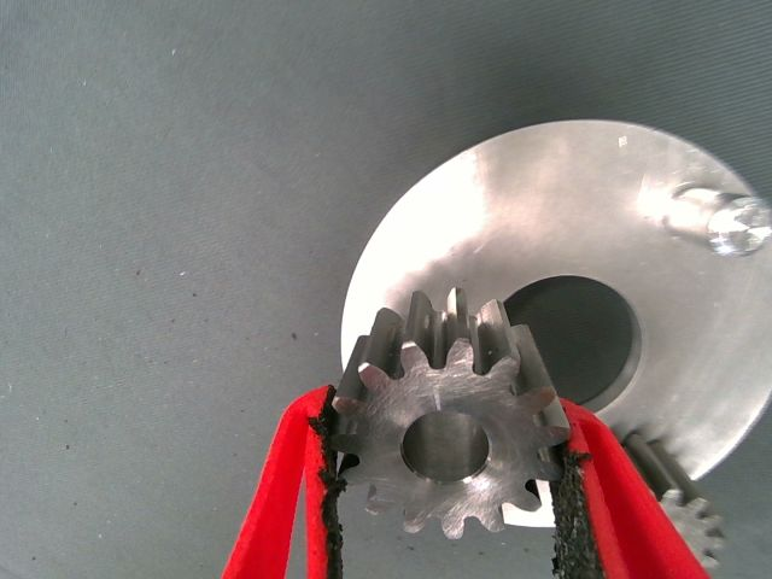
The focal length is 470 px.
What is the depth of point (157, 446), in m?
0.169
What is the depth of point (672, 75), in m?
0.126
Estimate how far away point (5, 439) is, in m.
0.172
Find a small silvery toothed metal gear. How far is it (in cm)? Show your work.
Pixel: (451, 422)
Endpoints: (397, 313), (490, 530)
Span in pixels = √((490 − 397)² + (530 − 313)²) = 236 px
Physical span ≈ 4.6 cm
Distance from the camera = focal length × physical span / span in pixels = 470 × 4.6 / 236 = 9.2 cm
